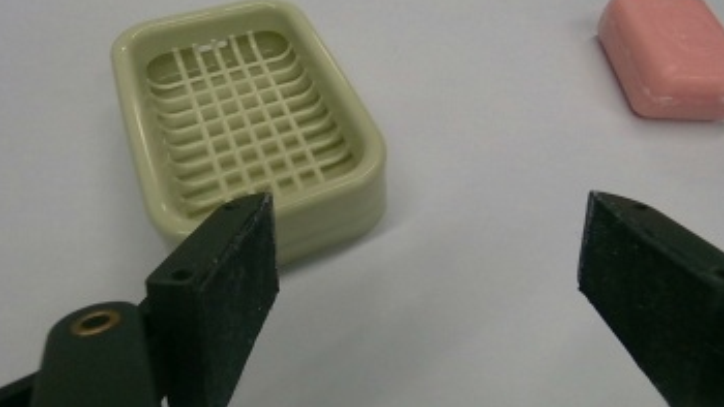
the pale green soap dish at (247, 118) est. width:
3.3 in.
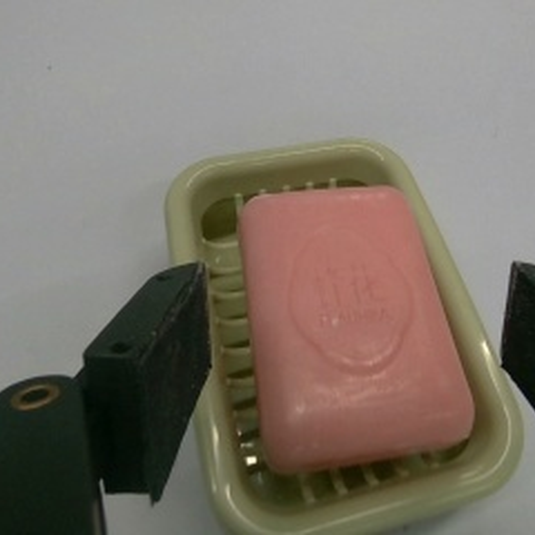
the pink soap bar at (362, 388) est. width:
2.0 in.
